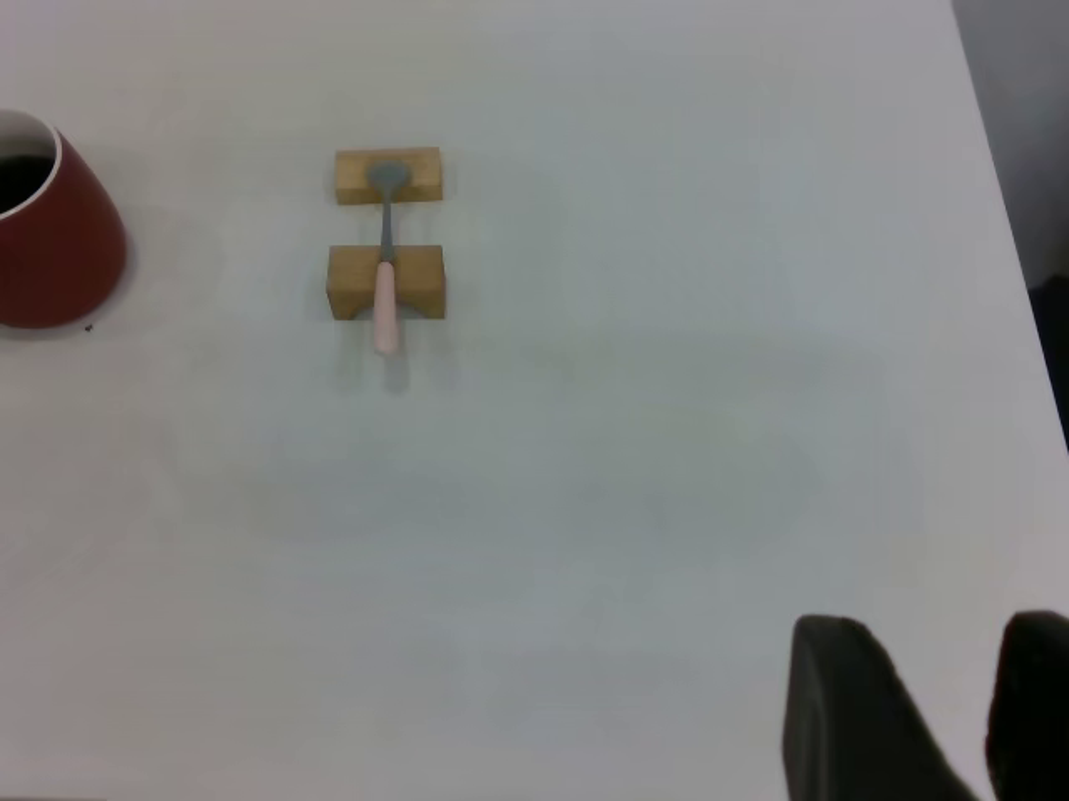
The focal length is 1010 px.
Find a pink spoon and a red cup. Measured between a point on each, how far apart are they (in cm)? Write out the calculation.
Pink spoon: pixel (386, 267), depth ≈ 53.4 cm
Red cup: pixel (52, 234), depth ≈ 50.9 cm
Gap in the image plane ≈ 16.2 cm
Depth gap = 53.4 - 50.9 = 2.5 cm
Distance = √(gap in the image plane² + depth gap²) = √(16.2² + 2.5²) = 16.4 cm
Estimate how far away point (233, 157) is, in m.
0.600
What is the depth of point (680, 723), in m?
0.455
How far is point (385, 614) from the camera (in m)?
0.474
